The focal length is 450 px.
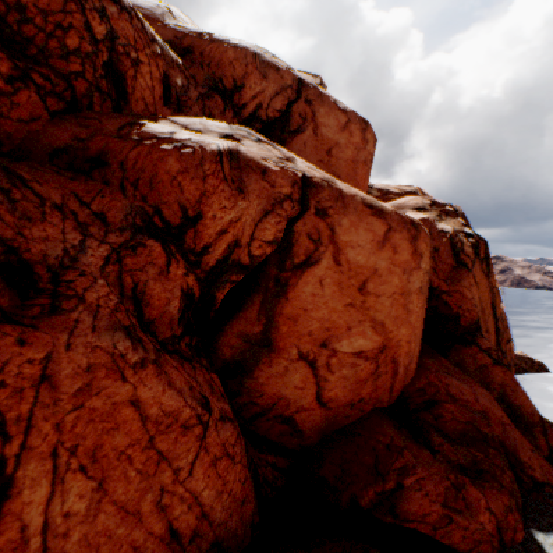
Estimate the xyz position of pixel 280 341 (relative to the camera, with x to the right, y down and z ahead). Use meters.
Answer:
(0.08, 2.61, 17.48)

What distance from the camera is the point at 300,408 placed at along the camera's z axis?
58.7 ft

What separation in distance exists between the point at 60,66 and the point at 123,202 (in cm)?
611

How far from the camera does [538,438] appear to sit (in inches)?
957

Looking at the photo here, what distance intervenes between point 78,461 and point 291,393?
9651 mm

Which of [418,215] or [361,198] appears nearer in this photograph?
[361,198]

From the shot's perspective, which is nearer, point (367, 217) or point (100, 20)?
point (100, 20)

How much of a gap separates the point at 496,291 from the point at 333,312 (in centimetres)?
1974

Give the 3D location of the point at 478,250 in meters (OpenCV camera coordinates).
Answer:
(13.12, -1.62, 31.28)

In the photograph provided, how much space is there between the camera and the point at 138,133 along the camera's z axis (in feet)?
50.0

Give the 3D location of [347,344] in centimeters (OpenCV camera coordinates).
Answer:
(283, 287, 1868)

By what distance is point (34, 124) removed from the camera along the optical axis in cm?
1459

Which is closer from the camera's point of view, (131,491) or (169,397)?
(131,491)

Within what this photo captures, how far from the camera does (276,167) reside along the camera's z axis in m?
17.0

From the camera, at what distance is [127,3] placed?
61.9 feet

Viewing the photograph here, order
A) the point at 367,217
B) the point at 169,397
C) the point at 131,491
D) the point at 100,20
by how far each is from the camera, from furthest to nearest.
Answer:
1. the point at 367,217
2. the point at 100,20
3. the point at 169,397
4. the point at 131,491

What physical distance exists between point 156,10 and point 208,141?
19.3 metres

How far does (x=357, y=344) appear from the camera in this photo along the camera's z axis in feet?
62.0

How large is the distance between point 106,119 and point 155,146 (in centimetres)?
278

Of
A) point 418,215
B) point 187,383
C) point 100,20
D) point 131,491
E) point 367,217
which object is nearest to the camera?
point 131,491

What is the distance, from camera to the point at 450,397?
20704mm

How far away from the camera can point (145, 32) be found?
1991cm

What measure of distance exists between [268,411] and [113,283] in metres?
8.56
